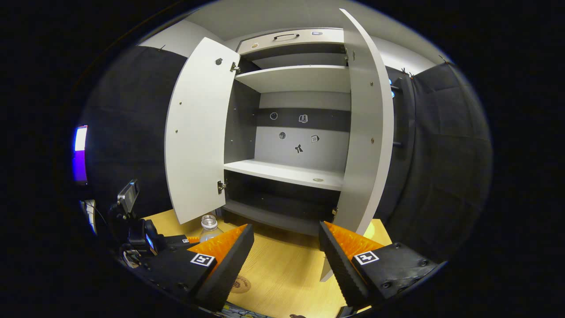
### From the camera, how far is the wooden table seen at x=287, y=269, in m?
0.362 m.

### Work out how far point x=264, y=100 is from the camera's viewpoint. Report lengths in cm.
The depth is 69.7 cm.

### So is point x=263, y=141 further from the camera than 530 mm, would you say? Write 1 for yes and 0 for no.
1

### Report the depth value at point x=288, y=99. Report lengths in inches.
Depth: 25.8 in.

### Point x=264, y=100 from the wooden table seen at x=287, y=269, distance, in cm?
About 89.0 cm, straight-line.

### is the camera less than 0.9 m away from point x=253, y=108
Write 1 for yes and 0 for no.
1

